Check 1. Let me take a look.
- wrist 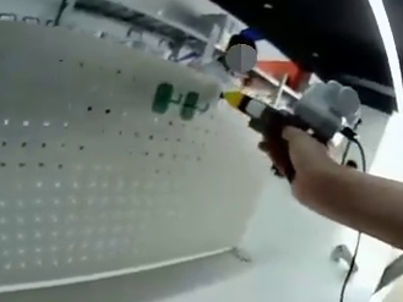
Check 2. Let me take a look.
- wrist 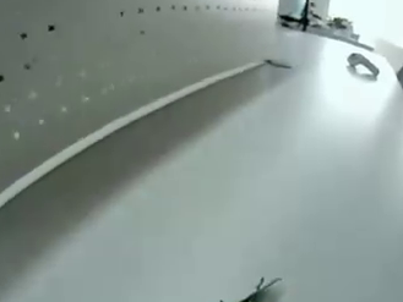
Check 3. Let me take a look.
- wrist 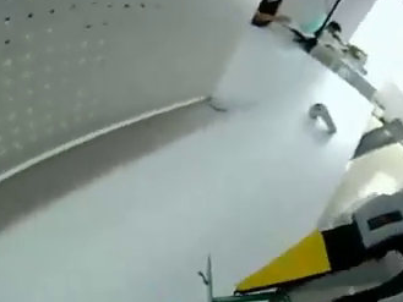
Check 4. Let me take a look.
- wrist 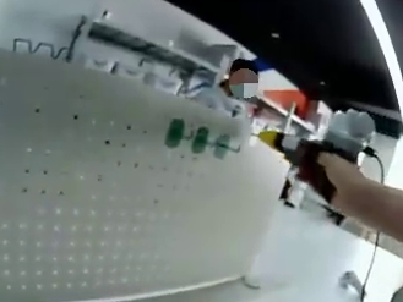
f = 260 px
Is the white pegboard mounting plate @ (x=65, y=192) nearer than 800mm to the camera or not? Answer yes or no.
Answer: Yes.
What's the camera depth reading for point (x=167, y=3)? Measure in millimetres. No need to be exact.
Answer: About 2783mm.
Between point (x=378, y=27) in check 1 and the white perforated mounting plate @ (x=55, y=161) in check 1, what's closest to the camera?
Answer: The white perforated mounting plate @ (x=55, y=161) in check 1.
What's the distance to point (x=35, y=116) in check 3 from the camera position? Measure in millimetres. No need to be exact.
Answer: About 304mm.
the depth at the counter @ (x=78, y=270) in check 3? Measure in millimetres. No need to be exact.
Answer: About 261mm.
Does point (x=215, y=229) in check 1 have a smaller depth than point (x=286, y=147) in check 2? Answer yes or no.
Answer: No.
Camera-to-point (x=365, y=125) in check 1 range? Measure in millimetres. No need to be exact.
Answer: About 4813mm.
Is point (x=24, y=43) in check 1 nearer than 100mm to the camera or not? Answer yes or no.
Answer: No.
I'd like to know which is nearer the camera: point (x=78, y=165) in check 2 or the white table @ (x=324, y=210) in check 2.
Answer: The white table @ (x=324, y=210) in check 2.
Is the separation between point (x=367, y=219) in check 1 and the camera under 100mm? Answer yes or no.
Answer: No.
